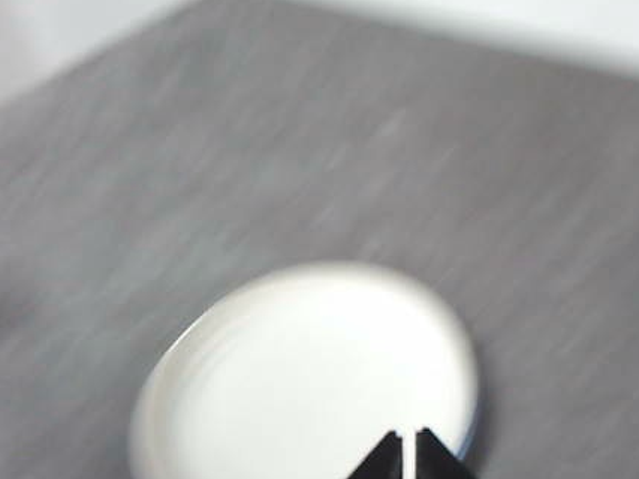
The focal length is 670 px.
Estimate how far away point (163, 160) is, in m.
0.661
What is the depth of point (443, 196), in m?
0.590
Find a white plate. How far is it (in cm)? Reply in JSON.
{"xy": [319, 358], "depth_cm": 46.8}
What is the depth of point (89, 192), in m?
0.635
